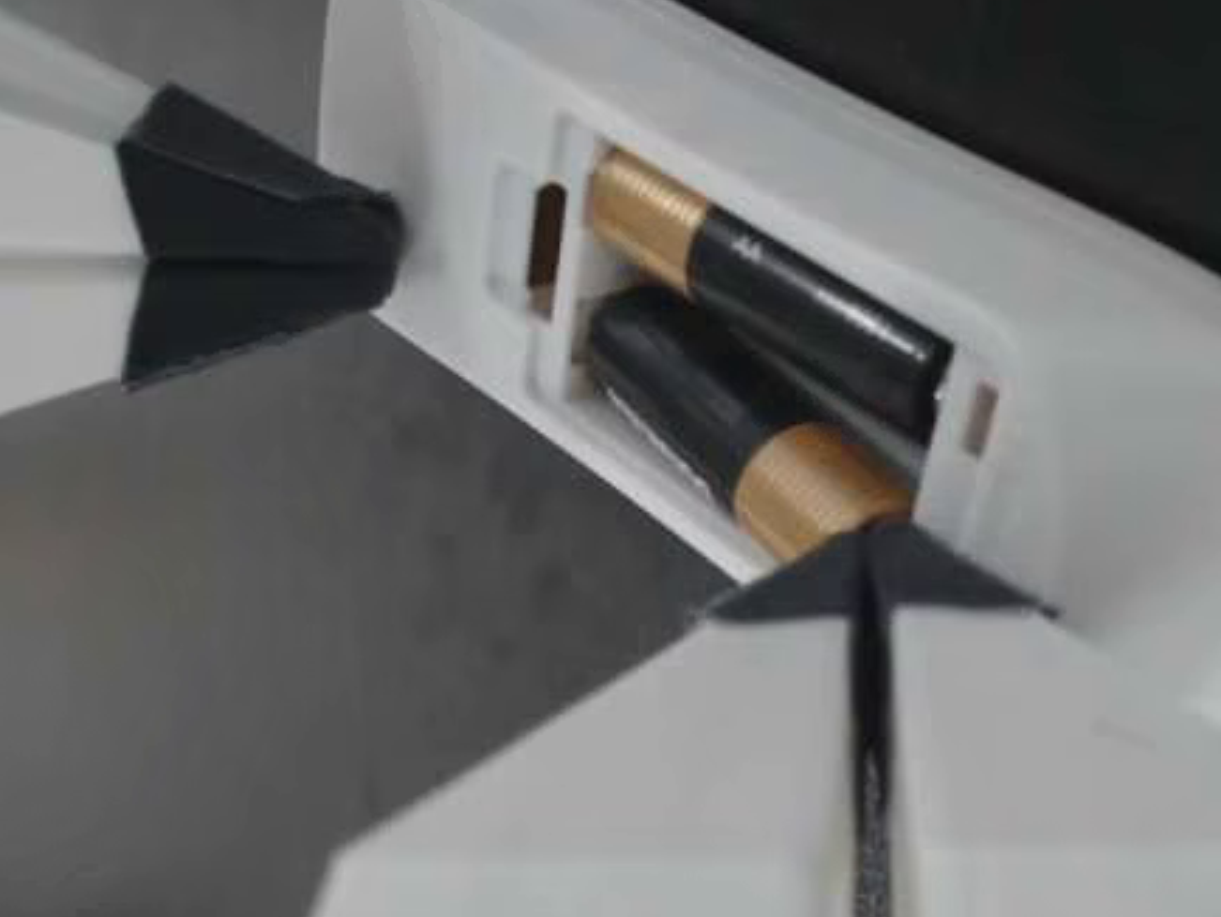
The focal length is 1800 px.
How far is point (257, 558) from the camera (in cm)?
30.8
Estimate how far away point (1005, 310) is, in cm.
14.6
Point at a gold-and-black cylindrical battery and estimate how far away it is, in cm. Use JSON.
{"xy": [724, 412], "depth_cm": 17.8}
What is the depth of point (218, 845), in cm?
34.7
